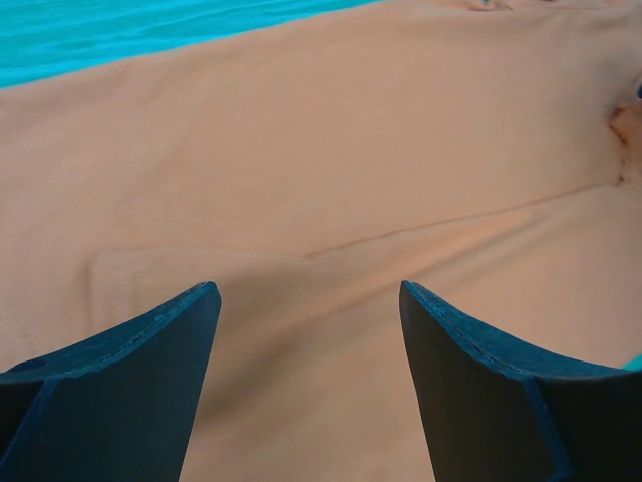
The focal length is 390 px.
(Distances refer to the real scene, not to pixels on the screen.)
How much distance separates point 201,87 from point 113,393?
190 millimetres

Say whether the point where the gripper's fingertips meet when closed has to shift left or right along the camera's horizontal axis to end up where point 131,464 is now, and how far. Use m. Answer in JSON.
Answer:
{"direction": "left", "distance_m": 0.036}

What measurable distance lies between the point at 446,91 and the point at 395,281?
0.146 m

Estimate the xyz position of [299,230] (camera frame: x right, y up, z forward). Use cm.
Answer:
(-1.4, 0.9, 22.3)

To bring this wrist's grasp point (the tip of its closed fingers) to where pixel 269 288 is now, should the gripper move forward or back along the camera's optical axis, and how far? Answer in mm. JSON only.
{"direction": "forward", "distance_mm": 61}

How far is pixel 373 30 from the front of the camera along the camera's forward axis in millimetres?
270

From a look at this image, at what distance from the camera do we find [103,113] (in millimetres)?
203

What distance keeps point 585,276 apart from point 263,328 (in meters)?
0.236

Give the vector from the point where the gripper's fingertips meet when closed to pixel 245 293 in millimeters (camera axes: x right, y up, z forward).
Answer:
(-35, -8, 56)

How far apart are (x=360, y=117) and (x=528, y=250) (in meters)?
0.146

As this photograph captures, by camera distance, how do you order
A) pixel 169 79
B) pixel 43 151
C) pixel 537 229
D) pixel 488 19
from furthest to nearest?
1. pixel 488 19
2. pixel 537 229
3. pixel 169 79
4. pixel 43 151

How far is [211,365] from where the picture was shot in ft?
0.632

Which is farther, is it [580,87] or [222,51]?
[580,87]

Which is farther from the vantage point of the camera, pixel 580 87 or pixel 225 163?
pixel 580 87

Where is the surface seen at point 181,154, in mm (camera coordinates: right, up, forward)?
(-77, 50, 211)

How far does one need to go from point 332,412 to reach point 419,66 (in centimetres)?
23.4

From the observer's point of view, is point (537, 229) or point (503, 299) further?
point (537, 229)

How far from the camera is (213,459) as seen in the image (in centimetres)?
18.4

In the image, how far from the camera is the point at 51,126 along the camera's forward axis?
19.4cm

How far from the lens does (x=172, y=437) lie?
0.347 feet

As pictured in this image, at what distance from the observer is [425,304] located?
116 mm

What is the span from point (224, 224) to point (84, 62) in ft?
0.368

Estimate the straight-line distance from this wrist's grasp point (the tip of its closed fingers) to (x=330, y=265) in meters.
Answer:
0.075

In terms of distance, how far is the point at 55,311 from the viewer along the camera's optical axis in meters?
0.178

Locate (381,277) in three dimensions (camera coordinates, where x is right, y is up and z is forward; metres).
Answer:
(0.034, -0.018, 0.232)

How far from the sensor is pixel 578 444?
0.172 feet

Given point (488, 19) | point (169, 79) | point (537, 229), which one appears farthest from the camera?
point (488, 19)
